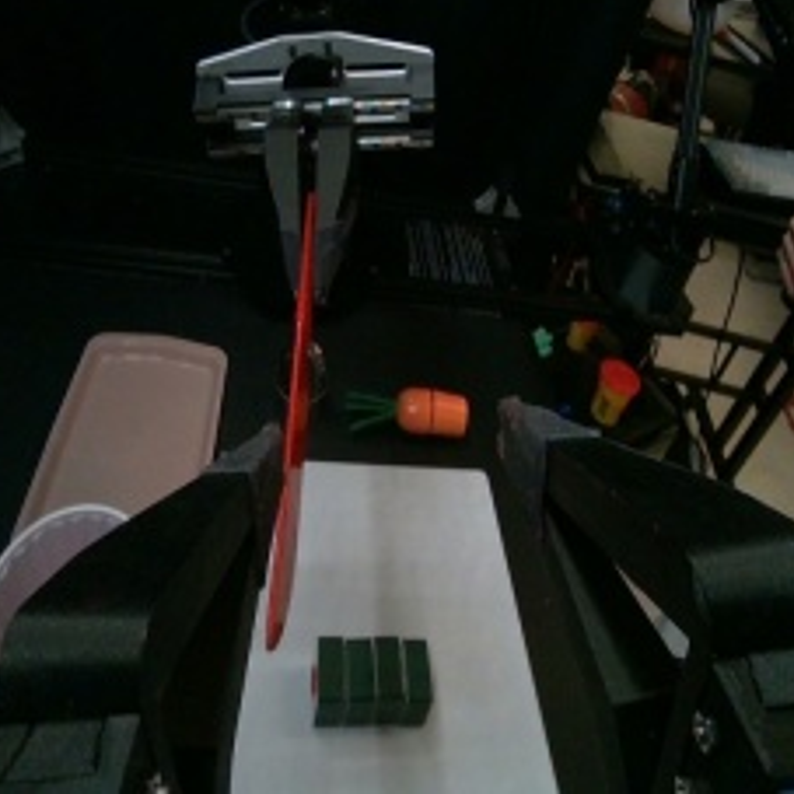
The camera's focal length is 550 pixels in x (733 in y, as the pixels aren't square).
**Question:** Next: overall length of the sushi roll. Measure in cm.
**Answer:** 8

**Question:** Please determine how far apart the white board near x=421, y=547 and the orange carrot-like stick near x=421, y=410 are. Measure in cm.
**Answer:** 11

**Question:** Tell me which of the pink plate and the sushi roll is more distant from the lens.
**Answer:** pink plate

